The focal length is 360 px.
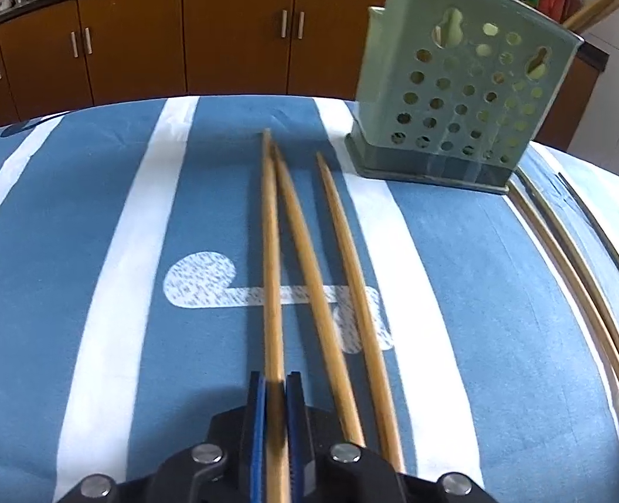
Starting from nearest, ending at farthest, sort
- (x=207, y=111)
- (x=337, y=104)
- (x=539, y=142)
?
(x=207, y=111)
(x=337, y=104)
(x=539, y=142)

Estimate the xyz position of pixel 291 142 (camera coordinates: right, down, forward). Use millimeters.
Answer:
(-12, -80, 255)

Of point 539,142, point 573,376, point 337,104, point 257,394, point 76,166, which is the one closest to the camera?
point 257,394

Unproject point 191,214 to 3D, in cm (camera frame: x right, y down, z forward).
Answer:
(-6.3, -2.1, 18.7)

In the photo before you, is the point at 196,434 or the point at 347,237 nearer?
the point at 196,434

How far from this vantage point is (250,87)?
126.8 cm

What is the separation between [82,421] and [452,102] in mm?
252

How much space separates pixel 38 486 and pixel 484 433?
0.576 feet

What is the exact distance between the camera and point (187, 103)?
0.289 meters

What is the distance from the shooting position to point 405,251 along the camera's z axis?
0.621 ft

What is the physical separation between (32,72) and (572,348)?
1651 millimetres

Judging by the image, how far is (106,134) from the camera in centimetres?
24.4

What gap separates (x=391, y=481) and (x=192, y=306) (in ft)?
0.368

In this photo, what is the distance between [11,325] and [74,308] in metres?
0.036

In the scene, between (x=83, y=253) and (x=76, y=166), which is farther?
(x=76, y=166)

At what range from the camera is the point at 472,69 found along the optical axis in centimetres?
18.1

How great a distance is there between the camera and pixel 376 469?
0.063 meters

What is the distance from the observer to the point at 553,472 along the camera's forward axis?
0.360 feet

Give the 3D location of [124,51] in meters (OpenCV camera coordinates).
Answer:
(-0.643, -0.759, 1.048)

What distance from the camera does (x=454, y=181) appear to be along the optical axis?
244mm

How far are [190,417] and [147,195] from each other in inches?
5.29

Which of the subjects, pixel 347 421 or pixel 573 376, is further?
pixel 573 376

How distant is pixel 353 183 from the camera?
0.228 m
